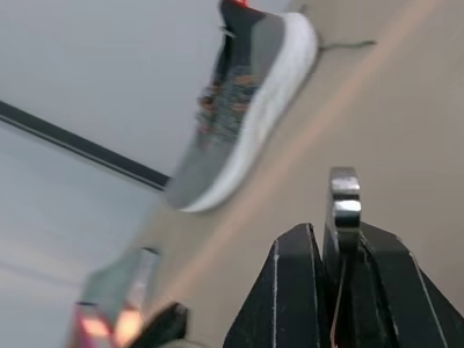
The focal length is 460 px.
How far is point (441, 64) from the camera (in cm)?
34.8
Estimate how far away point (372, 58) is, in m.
0.422
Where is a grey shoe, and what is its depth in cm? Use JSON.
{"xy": [268, 51], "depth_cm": 48.3}
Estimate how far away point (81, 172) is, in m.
0.901
